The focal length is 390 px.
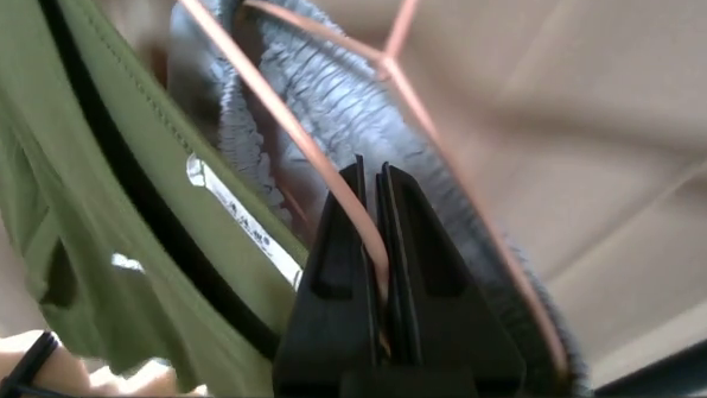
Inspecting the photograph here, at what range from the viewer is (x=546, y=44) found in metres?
0.32

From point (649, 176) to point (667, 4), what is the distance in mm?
143

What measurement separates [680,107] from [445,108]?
184 mm

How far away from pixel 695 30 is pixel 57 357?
1278 millimetres

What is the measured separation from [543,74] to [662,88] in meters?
0.09

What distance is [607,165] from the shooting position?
35.6cm

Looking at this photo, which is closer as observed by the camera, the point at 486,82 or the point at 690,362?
the point at 690,362

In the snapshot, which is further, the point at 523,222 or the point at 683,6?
the point at 523,222

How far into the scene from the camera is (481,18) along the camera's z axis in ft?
1.06

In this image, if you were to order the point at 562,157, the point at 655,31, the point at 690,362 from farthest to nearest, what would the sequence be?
the point at 562,157 > the point at 655,31 > the point at 690,362

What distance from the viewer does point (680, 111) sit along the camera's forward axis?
30.6cm

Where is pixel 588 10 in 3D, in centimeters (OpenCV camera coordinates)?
(18.1, -14.5, 29.7)

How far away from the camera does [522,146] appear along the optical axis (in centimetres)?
38.1

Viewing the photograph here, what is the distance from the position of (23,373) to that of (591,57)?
49.02 inches

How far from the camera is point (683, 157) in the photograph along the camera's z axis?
0.32 metres

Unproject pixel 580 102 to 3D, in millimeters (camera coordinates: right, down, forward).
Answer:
(197, -83, 336)

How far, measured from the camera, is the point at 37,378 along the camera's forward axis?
894 mm

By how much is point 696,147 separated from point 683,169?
21mm

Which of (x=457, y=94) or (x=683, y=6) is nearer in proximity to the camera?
(x=683, y=6)

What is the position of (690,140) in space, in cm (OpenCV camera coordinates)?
(27.3, -4.7, 31.5)

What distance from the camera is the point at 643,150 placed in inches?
13.16

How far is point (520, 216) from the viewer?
0.42 metres

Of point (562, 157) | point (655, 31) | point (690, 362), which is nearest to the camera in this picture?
point (690, 362)
